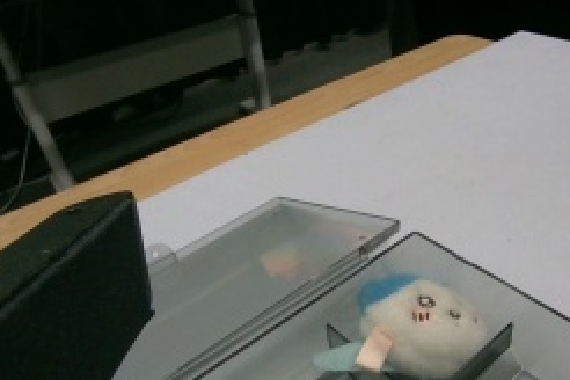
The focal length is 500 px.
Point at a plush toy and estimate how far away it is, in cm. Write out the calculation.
Pixel: (422, 330)
Edges: (397, 372), (407, 277)
Apparent size = sqrt((407 - 397)^2 + (372 - 277)^2) = 96 px
Actual size ≈ 4.3 cm
Depth = focal length * actual size / apparent size = 500 * 4.3 / 96 = 22.4 cm
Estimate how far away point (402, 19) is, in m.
1.536
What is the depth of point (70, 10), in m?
1.821
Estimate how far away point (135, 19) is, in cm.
196.1
